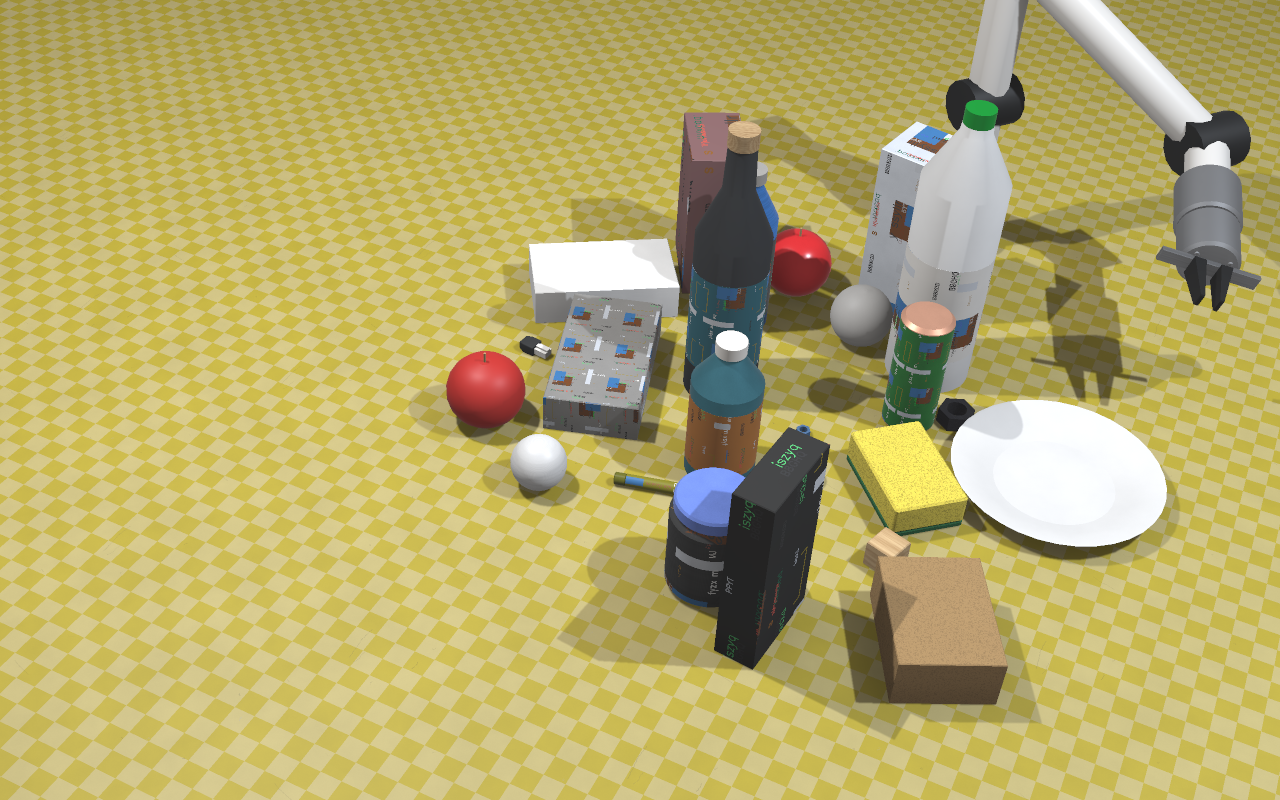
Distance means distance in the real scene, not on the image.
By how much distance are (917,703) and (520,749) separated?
33.2 cm

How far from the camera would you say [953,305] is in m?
1.476

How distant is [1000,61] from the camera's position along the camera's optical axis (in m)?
1.587

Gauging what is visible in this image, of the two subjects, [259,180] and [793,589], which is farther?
[259,180]

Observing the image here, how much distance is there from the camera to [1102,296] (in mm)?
1694

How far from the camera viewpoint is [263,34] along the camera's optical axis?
2.085 m

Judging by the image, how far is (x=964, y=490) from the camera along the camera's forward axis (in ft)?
4.627

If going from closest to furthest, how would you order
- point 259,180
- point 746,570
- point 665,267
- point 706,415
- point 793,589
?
point 746,570 → point 793,589 → point 706,415 → point 665,267 → point 259,180

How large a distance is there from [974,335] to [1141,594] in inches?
12.60

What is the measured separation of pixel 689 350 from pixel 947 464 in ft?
0.919

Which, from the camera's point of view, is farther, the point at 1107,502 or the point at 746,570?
the point at 1107,502

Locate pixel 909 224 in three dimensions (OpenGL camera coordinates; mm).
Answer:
(283, 185, -1562)

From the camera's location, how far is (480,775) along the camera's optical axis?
3.839 feet

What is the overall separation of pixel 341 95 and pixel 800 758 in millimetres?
1160

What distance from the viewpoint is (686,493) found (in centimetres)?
127.0

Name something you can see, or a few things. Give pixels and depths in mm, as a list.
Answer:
- box (769, 546): 1163 mm
- ball (538, 462): 1379 mm

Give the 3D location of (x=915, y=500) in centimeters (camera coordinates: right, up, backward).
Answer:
(25.5, -9.3, -137.5)

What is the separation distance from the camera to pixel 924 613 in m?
1.250
